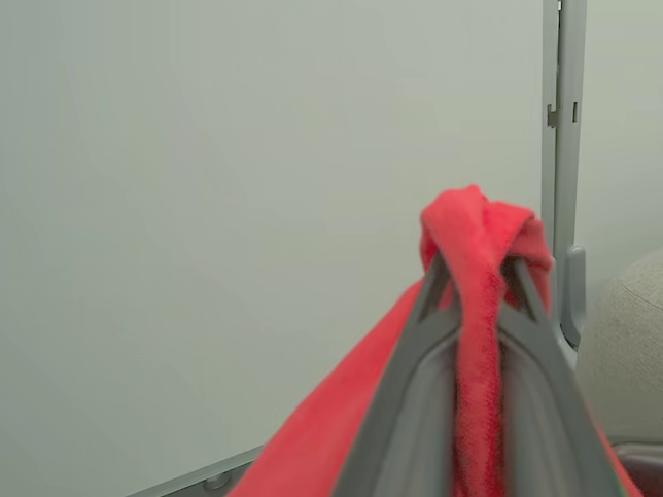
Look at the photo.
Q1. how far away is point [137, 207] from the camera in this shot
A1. 57.6 centimetres

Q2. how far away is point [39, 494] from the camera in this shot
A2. 64.9 centimetres

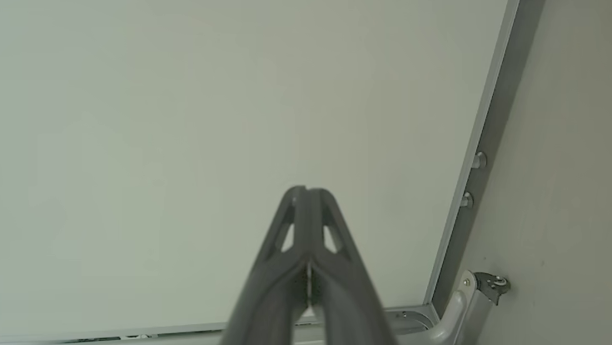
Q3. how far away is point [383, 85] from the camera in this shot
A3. 66.2 centimetres

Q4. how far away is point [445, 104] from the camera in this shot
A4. 69.0 centimetres

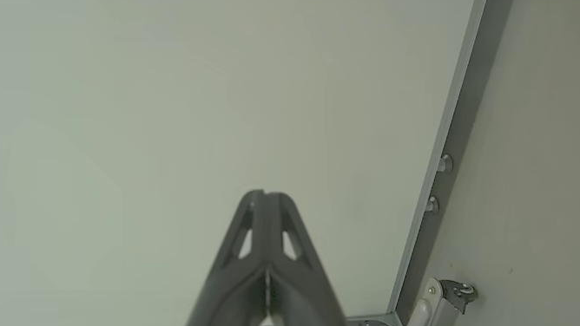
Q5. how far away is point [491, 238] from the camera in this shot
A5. 72.9 centimetres

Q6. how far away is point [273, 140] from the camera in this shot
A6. 70.2 centimetres

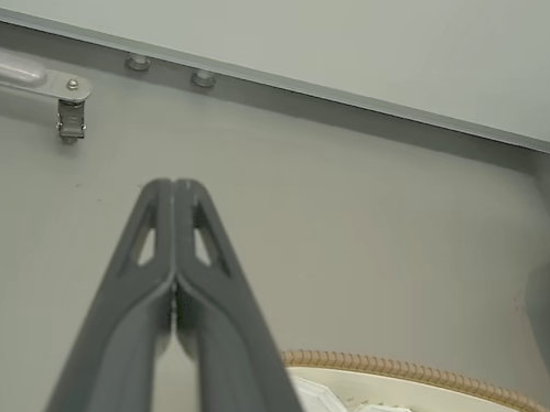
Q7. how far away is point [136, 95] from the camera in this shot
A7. 71.4 centimetres

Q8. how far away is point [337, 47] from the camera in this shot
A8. 69.9 centimetres

